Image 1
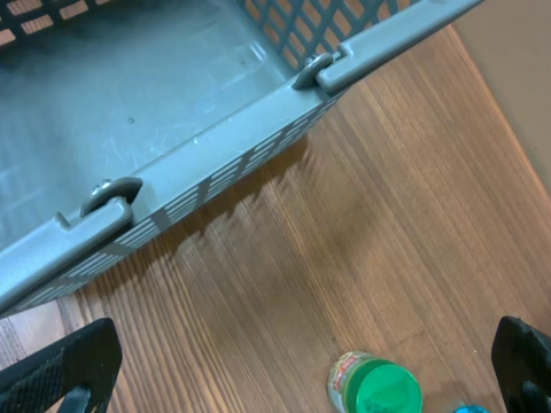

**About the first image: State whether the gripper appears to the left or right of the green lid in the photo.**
left

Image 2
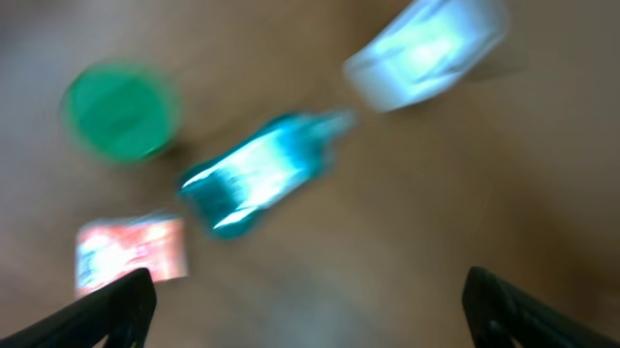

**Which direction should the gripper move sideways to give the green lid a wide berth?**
right

